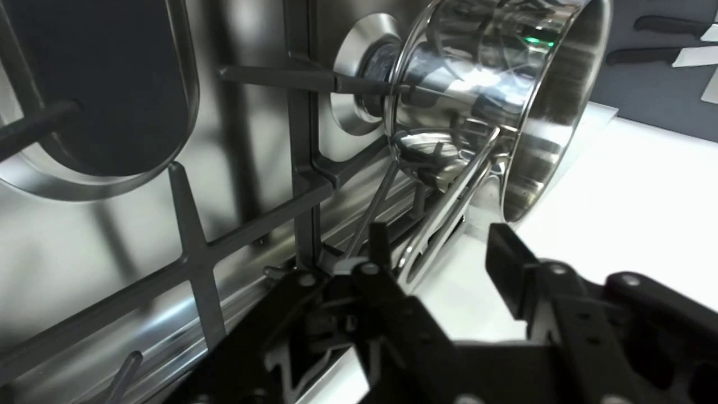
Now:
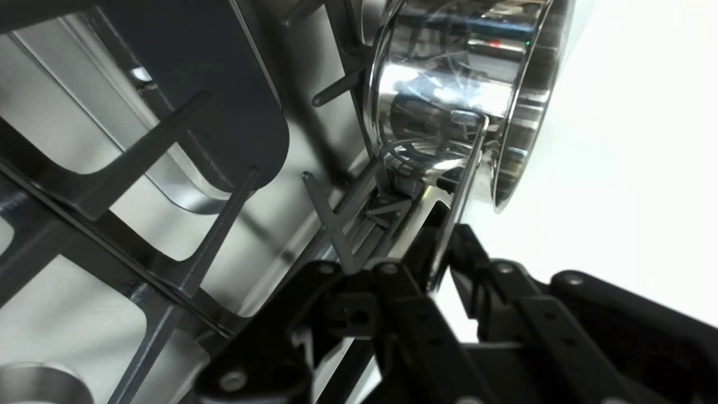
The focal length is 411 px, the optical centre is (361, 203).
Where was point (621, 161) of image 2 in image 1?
hidden
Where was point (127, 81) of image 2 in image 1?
out of view
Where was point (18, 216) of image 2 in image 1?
out of view
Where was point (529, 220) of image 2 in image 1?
hidden
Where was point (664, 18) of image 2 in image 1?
[635, 194]
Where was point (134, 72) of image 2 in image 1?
out of view
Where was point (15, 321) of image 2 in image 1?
out of view
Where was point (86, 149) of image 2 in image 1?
out of view
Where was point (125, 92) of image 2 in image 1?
out of view
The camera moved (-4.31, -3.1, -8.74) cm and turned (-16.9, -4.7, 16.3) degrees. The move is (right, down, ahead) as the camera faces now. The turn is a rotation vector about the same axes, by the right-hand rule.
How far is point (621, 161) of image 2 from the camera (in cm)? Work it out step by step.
In image 1: hidden, so can't triangulate
Estimated depth ≈ 54.7 cm
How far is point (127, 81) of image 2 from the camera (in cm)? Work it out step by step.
In image 1: out of view, so can't triangulate
Estimated depth ≈ 21.3 cm
